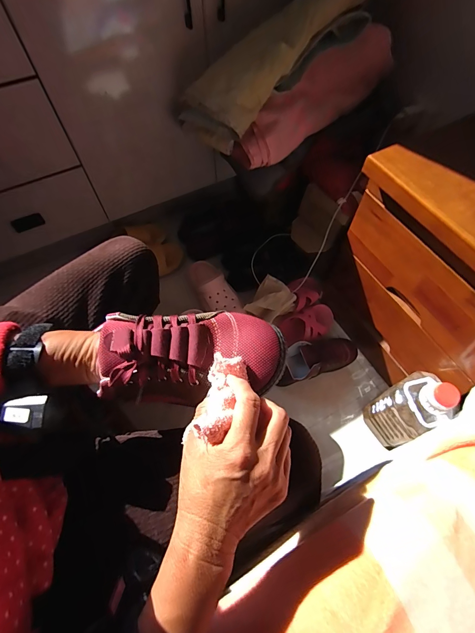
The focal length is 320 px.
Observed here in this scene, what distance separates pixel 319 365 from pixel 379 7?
923 mm

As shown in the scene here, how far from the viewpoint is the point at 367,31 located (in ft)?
2.200

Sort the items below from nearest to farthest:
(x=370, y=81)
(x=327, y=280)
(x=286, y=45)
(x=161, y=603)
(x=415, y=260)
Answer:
(x=161, y=603)
(x=415, y=260)
(x=286, y=45)
(x=370, y=81)
(x=327, y=280)

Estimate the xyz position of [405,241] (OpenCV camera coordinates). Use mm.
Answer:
(320, -143, 603)

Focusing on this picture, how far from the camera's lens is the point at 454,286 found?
21.31 inches

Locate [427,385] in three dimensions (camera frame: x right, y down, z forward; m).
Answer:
(0.374, 0.136, 0.622)

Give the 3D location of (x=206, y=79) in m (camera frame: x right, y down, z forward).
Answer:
(-0.071, -0.542, 0.726)

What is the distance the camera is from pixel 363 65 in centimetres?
71.6

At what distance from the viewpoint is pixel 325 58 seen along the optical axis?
27.24 inches

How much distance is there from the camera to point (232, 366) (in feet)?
0.939

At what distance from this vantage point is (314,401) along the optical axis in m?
0.853

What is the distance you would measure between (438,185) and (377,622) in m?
0.571

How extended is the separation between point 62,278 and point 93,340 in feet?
0.739

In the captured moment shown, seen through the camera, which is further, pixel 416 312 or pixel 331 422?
pixel 331 422

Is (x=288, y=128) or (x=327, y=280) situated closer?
(x=288, y=128)

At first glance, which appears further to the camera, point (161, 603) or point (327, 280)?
point (327, 280)

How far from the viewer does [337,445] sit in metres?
0.787

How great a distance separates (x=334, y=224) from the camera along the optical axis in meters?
0.814

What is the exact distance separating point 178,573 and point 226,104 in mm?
785

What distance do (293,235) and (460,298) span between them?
49.1 cm

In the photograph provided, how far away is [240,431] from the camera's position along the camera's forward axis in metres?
0.244

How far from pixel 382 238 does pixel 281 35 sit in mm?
477

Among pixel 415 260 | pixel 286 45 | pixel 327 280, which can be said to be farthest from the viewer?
pixel 327 280
